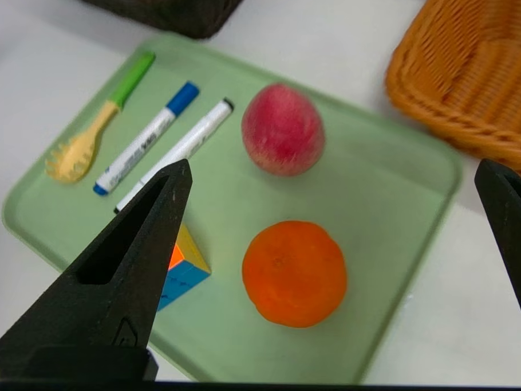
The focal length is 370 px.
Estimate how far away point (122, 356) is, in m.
0.06
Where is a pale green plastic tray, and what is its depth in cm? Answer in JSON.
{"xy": [374, 192], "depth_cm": 33.3}
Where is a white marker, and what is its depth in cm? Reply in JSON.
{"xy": [186, 146], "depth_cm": 35.6}
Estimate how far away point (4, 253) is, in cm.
35.5
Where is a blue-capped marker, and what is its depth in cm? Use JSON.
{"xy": [135, 151], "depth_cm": 36.3}
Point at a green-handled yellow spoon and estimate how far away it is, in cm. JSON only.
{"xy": [69, 162], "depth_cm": 36.9}
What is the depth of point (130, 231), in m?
0.10
